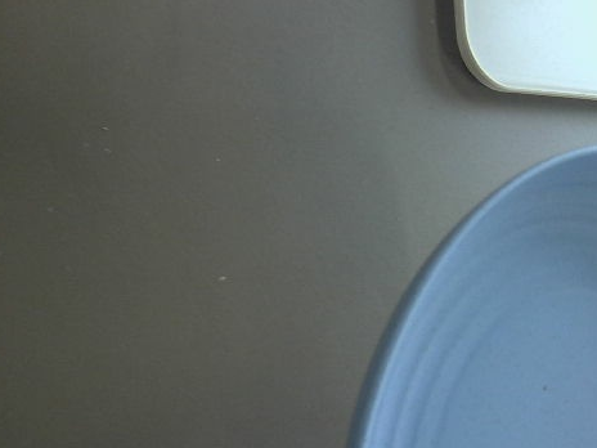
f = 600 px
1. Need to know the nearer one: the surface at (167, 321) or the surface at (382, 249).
The surface at (167, 321)
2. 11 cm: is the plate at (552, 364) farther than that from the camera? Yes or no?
Yes
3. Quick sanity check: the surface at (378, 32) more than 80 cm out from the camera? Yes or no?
No
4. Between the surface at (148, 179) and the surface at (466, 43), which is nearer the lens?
The surface at (148, 179)
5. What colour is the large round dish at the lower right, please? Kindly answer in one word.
Blue
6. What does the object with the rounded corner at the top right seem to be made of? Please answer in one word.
Plastic
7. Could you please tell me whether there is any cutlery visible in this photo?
No, none is visible.
